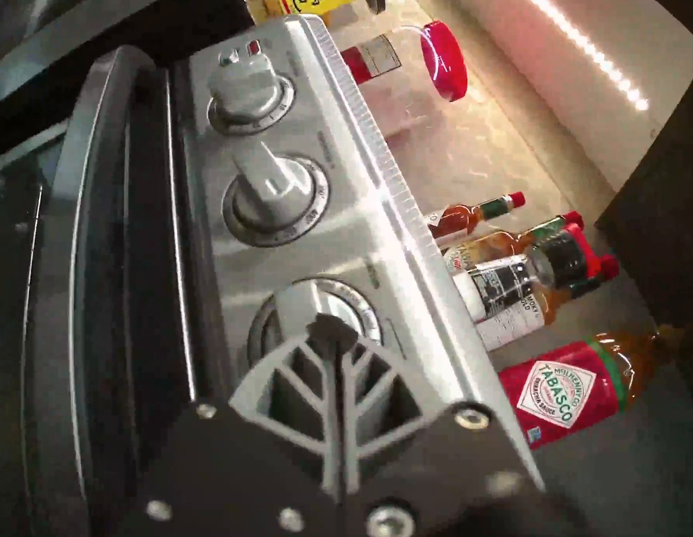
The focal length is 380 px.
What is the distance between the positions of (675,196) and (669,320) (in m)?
0.166

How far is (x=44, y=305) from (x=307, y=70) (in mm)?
167

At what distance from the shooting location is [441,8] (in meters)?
0.695

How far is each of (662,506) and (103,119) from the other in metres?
0.635

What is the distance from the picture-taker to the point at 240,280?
0.156 m

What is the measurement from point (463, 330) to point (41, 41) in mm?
400

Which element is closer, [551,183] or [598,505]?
[598,505]

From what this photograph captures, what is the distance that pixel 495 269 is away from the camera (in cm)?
27.3

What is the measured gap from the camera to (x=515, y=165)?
1.804ft

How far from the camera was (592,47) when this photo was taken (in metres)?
0.389

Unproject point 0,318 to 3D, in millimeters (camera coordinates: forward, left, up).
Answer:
(232, 244, -39)

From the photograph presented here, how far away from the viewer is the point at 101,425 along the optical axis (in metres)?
0.107

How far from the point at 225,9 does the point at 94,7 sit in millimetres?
122

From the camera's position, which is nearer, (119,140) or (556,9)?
(119,140)

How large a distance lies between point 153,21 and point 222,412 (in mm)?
294

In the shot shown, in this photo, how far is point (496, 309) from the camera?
0.268m

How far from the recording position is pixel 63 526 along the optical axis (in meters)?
0.087

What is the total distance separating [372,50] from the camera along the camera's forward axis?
488mm

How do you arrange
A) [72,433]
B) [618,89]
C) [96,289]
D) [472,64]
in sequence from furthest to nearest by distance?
[472,64]
[618,89]
[96,289]
[72,433]

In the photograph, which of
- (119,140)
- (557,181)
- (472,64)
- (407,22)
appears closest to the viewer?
(119,140)

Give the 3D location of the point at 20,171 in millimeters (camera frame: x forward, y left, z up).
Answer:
(255, 255, 72)

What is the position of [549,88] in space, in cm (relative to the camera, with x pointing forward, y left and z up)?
(53.4, -31.3, 27.1)

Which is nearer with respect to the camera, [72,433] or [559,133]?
[72,433]
